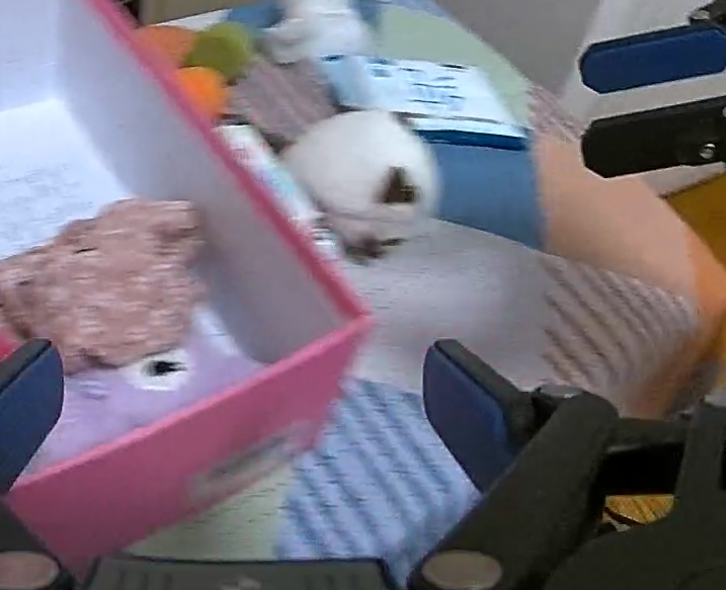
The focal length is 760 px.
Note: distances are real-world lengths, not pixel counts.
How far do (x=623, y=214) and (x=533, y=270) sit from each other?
0.101m

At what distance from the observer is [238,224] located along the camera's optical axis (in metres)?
0.306

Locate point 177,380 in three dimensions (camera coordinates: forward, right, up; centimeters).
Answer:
(29.9, -7.4, -3.5)

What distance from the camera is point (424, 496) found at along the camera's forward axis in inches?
13.22

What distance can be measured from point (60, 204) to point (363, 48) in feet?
0.776

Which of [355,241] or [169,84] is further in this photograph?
[355,241]

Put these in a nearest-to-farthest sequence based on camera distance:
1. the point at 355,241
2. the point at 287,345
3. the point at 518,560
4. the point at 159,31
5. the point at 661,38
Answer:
the point at 518,560, the point at 661,38, the point at 287,345, the point at 355,241, the point at 159,31

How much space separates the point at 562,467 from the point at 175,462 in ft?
0.566

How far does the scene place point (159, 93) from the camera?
32.1 cm

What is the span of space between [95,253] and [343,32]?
280mm

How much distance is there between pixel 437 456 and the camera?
1.146ft

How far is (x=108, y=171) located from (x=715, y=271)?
0.401 metres

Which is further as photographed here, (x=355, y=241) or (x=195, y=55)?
(x=195, y=55)

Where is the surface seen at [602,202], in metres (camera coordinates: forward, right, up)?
(0.493, 0.164, 0.057)

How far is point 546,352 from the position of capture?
1.321ft

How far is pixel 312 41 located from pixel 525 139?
160 millimetres

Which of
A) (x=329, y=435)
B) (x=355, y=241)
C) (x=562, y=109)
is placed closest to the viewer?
(x=329, y=435)

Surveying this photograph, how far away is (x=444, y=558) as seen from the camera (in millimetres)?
70

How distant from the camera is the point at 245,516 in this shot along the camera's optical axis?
31.0 centimetres

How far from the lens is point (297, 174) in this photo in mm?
384

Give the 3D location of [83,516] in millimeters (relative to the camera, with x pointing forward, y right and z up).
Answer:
(228, -87, -75)

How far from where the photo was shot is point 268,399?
0.243 metres

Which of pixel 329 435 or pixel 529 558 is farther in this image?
pixel 329 435
